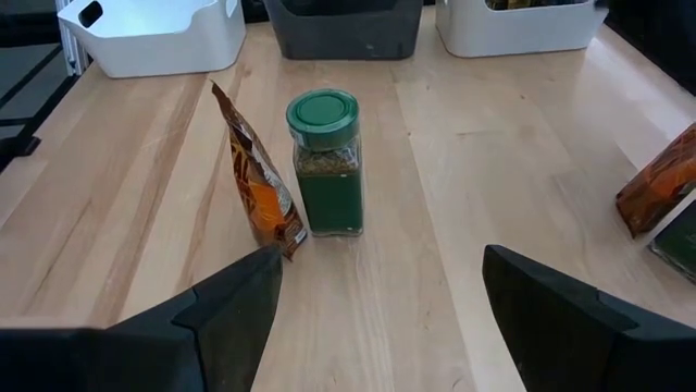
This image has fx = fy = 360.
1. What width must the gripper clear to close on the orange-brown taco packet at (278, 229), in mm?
28 millimeters or so.
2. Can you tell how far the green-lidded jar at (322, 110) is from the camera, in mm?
214 millimeters or so.
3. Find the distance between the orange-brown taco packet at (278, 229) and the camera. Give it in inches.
The depth is 9.6 inches.
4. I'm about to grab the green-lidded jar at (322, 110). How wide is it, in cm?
I'd estimate 4.1 centimeters.
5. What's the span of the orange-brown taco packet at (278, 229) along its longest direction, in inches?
It's 5.1 inches long.
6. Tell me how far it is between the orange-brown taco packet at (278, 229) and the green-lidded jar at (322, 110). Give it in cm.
About 8.7 centimeters, straight-line.
